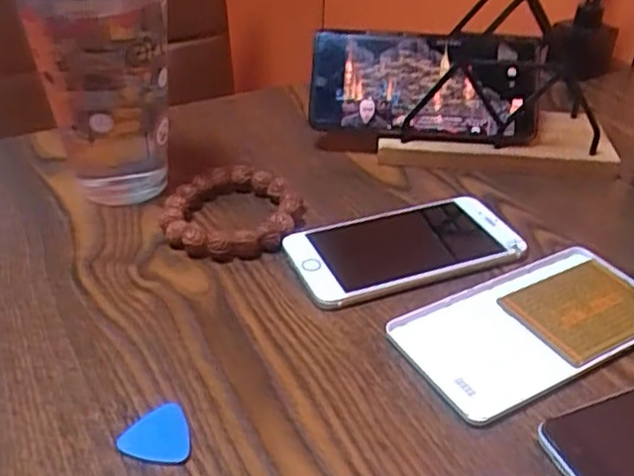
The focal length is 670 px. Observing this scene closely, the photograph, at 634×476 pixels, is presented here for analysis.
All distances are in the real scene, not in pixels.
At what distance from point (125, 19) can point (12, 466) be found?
0.750ft

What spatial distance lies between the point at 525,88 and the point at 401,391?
0.882ft

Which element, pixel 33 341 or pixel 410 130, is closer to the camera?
pixel 33 341

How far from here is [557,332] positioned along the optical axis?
0.340m

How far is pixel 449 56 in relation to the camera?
479 millimetres

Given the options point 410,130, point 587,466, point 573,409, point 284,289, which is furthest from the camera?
point 410,130

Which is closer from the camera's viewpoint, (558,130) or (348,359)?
(348,359)

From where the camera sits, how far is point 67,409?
297 millimetres

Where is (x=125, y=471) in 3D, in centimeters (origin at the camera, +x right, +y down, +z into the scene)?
(-7.8, 9.5, 27.3)

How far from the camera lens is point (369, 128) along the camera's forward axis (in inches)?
19.24

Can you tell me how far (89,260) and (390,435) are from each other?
204 mm

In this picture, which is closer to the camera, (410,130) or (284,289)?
(284,289)

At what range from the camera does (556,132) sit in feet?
1.631

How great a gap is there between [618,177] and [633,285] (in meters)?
0.128

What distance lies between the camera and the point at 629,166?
475 mm

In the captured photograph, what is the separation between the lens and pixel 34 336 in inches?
13.15

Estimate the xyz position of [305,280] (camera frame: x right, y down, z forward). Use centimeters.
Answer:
(-0.6, 2.3, 37.3)

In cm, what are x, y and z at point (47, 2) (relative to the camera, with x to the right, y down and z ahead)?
(-14.7, -12.8, 36.6)

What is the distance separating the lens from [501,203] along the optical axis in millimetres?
449

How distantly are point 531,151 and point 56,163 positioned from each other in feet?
1.120

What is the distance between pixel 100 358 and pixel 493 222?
0.796ft

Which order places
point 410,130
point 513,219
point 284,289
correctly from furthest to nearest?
point 410,130 > point 513,219 > point 284,289

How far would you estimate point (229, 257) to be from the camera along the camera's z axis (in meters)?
0.388
